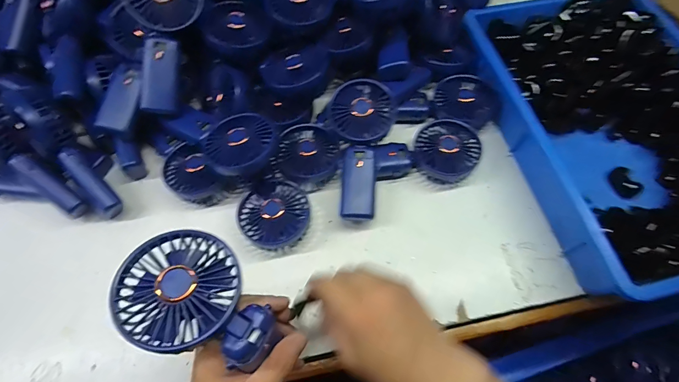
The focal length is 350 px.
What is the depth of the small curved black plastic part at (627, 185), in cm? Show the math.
Endpoints: (612, 169), (635, 196)
Actual size ≈ 4.8 cm
Size in the image = √((635 − 612)² + (196 − 169)²) = 35 px
Depth = focal length × actual size ÷ size in the image = 350 × 4.8 ÷ 35 = 48.0 cm
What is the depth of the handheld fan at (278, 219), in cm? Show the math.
Endpoints: (236, 215), (311, 215)
Actual size ≈ 9.2 cm
Size in the image = 311 − 236 = 75 px
Depth = focal length × actual size ÷ size in the image = 350 × 9.2 ÷ 75 = 42.9 cm
